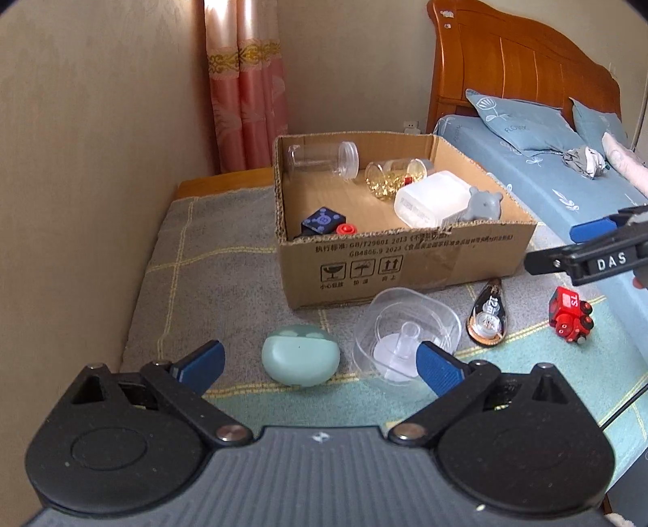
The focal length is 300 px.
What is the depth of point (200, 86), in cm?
58.9
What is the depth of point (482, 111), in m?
1.056
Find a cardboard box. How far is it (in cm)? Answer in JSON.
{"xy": [405, 268], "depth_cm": 25.3}
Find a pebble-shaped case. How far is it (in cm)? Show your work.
Location: (300, 355)
Endpoints: (261, 352), (339, 358)
Span in the image = sqrt((339 - 261)^2 + (358 - 352)^2) = 78 px
Real span ≈ 6.0 cm
Distance = focal length * real span / span in the image = 300 * 6.0 / 78 = 23.1 cm
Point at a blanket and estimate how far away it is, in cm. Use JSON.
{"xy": [211, 260], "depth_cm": 31.3}
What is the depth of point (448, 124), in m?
1.110
